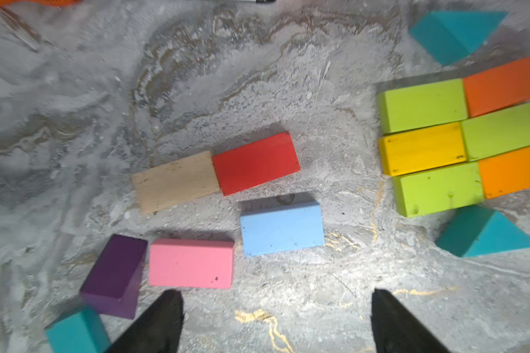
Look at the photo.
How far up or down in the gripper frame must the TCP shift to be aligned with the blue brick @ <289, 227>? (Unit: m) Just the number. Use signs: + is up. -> -0.040
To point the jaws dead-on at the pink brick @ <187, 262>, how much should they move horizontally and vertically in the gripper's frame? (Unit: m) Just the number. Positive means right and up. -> -0.066, -0.061
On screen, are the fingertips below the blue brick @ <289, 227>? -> yes
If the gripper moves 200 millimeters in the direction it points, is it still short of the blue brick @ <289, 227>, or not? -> no
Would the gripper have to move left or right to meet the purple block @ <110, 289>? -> left
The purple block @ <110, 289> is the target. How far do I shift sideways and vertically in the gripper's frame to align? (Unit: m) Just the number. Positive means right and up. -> -0.115, -0.067
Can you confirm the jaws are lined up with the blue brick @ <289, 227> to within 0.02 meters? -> no
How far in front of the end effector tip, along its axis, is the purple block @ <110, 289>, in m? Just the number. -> 0.058
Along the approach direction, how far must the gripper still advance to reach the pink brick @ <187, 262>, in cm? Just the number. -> 7.5
